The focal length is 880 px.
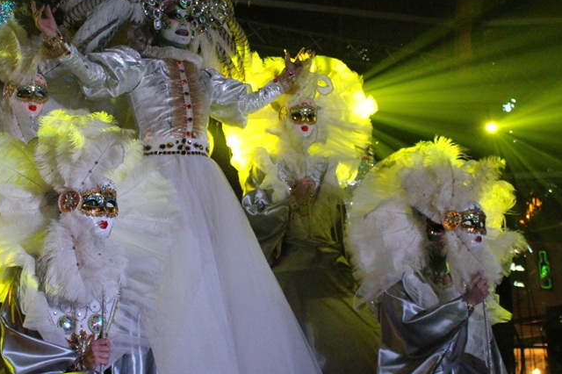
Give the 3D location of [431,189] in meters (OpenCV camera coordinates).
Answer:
(0.77, 0.01, 4.57)

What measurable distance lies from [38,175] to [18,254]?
1.12ft

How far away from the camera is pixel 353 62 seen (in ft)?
22.1

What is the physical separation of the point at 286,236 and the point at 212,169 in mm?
745

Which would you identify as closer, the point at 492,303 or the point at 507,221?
the point at 492,303

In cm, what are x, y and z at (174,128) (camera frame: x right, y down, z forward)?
(-56, -30, 457)

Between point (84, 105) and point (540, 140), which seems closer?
point (84, 105)

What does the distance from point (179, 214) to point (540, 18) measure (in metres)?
4.10

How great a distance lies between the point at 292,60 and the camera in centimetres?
524

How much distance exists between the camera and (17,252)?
3.49 m

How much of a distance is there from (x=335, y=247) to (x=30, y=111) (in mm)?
1949

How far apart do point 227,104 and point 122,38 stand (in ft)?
2.26

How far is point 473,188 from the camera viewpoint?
4659 mm

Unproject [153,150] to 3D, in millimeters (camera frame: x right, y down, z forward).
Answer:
(-662, -189, 4548)

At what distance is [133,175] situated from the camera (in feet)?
12.3

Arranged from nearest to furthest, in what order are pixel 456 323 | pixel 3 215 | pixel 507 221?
pixel 3 215
pixel 456 323
pixel 507 221

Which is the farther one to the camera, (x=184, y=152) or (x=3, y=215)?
(x=184, y=152)

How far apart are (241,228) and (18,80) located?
133 centimetres

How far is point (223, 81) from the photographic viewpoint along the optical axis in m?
4.89

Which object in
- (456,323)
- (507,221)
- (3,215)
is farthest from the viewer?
(507,221)

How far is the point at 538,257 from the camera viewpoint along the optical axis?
7.11m

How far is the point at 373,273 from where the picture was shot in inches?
179

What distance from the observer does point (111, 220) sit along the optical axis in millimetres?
3597
